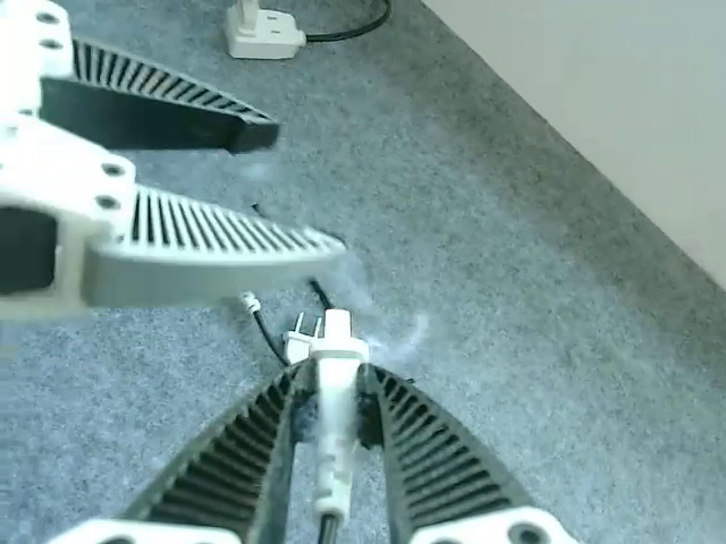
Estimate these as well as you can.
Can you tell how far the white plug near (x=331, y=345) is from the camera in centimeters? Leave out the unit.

13.2

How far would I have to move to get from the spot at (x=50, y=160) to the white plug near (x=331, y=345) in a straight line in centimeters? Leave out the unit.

7.3

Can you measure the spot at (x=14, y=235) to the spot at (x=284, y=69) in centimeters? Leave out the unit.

31.8

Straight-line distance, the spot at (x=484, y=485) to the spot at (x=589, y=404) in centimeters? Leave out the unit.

36.2

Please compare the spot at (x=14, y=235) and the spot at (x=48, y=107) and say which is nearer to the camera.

spot at (x=14, y=235)

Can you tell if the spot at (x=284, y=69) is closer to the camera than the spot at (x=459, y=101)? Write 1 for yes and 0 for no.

1

